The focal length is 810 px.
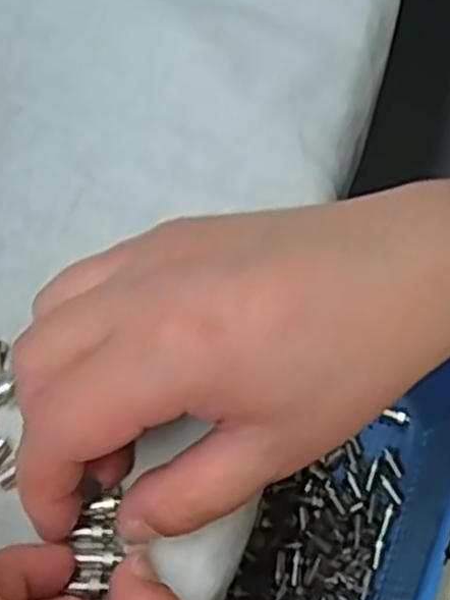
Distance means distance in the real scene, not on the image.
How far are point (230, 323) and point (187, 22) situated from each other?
144 millimetres

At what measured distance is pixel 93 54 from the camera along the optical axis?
29.3cm

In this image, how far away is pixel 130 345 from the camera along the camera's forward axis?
0.200m

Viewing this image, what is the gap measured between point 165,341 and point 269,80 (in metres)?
0.131

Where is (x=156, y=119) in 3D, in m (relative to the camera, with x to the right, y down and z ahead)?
(-0.024, -0.061, 0.286)

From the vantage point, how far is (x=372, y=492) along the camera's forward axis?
0.386 metres

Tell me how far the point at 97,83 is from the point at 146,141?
2.8 cm

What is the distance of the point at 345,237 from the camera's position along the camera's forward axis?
0.218 meters

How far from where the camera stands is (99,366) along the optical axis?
201 millimetres

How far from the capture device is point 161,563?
0.778 feet

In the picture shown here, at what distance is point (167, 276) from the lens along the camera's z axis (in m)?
0.207

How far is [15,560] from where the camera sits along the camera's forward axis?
0.714 feet

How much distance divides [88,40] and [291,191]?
0.090m

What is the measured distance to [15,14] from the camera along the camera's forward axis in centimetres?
29.7

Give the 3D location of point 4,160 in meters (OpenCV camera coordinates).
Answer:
(-0.076, -0.047, 0.282)

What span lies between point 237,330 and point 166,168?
101 millimetres

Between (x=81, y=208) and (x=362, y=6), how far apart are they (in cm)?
12.8

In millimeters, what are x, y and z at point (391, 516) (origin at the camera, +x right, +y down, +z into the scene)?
(79, 103, 379)
